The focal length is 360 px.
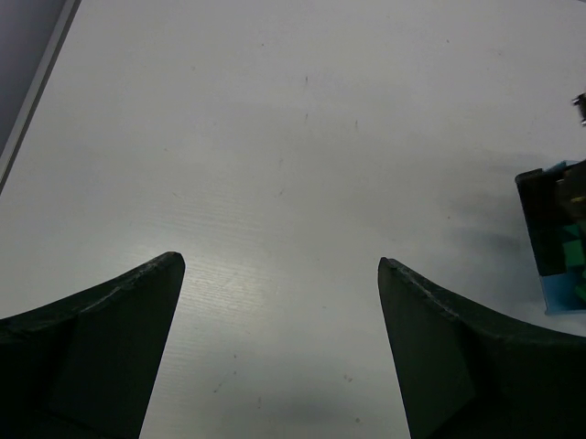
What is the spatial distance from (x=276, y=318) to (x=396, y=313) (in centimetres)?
26.6

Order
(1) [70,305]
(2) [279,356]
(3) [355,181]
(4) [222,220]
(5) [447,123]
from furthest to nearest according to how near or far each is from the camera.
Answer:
1. (5) [447,123]
2. (3) [355,181]
3. (4) [222,220]
4. (2) [279,356]
5. (1) [70,305]

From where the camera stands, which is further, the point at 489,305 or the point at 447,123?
the point at 447,123

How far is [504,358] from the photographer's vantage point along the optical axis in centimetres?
6.0

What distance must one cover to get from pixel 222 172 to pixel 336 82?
19.2 centimetres

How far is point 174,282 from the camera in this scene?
14.3 cm

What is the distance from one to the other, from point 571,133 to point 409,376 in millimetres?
551

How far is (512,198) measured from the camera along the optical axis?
0.454 metres

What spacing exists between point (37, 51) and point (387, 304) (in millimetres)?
543

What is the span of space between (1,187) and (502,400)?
0.472 metres

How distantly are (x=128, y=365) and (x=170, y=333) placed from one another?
0.887ft

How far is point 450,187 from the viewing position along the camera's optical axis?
1.463 ft

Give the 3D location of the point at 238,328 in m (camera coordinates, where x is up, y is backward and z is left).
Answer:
(-0.108, -0.366, 0.055)

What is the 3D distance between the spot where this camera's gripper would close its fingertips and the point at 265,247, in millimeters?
244

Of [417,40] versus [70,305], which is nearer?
[70,305]

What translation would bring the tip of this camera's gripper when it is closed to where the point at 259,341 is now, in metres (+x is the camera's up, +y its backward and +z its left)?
(-0.104, -0.216, 0.028)

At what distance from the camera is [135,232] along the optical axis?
37.7cm

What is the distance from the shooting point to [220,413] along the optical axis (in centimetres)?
34.2

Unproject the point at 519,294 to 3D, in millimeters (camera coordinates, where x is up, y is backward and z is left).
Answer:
(-84, -420, -267)

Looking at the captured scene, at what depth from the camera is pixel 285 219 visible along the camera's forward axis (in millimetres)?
404

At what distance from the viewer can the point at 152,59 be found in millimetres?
435

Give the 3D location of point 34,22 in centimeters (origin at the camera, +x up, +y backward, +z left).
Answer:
(25.6, -45.4, 33.0)

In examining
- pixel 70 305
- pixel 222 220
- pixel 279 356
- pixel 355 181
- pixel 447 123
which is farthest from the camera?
pixel 447 123

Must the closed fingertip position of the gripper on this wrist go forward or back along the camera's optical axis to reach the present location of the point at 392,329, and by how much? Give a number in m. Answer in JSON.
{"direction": "back", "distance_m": 0.022}

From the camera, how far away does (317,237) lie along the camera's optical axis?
40.4 centimetres

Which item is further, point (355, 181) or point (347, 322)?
point (355, 181)

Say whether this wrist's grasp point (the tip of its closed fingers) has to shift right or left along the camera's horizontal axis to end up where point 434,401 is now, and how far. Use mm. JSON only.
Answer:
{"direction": "right", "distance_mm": 42}
